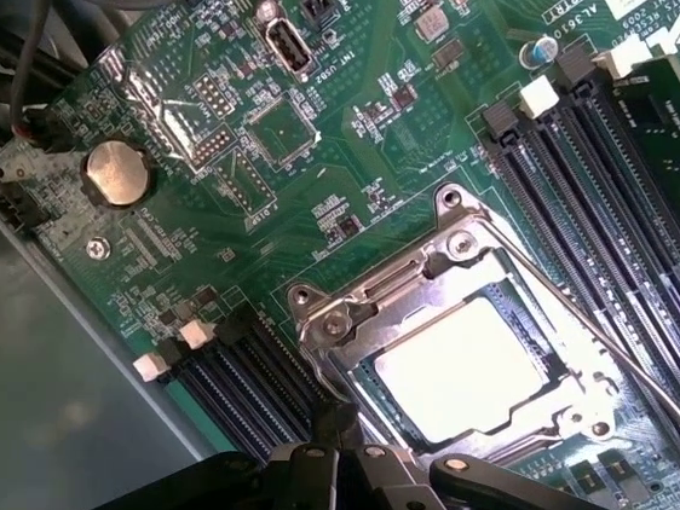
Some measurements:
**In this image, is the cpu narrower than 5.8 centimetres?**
Yes.

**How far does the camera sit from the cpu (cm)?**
Approximately 15.1 centimetres.

